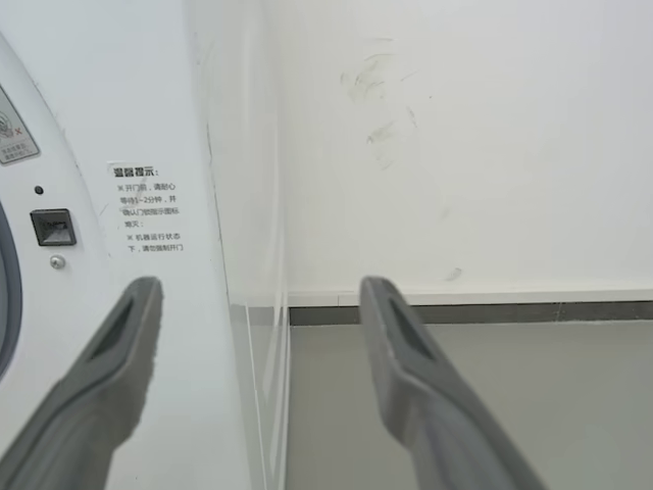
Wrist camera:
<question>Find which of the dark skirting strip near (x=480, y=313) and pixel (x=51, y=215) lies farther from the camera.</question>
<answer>dark skirting strip near (x=480, y=313)</answer>
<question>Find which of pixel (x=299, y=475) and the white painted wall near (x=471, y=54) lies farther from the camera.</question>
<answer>white painted wall near (x=471, y=54)</answer>
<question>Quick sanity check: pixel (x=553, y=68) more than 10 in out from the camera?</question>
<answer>Yes.</answer>
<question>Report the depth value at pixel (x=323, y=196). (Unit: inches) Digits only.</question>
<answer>35.9</answer>
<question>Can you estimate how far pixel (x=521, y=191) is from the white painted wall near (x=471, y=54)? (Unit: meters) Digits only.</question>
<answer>0.244</answer>
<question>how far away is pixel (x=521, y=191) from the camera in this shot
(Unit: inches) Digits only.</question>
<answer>35.8</answer>
